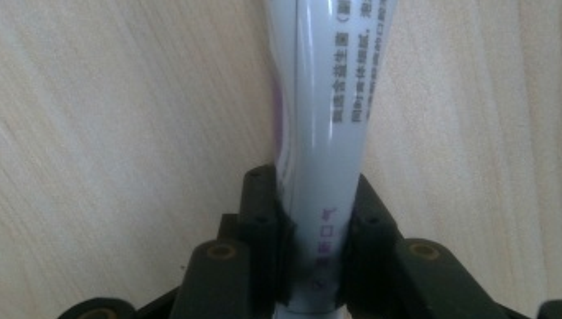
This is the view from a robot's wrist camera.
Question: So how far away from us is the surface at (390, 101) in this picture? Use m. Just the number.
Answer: 0.108

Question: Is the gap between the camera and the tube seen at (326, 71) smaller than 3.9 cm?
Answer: Nope

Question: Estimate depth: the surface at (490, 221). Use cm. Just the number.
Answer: 12.5

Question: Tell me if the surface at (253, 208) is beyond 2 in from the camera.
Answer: Yep

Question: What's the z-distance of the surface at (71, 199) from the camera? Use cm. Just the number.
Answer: 11.2

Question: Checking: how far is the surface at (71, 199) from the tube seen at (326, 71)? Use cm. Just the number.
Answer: 9.4

